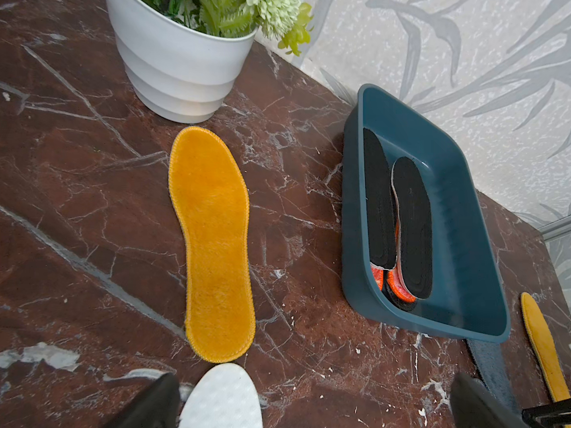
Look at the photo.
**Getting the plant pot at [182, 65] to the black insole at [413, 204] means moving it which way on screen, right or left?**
right

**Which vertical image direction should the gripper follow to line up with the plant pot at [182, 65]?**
up

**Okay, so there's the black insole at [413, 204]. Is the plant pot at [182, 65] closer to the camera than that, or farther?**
closer

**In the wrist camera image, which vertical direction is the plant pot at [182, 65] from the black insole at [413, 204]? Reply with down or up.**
up

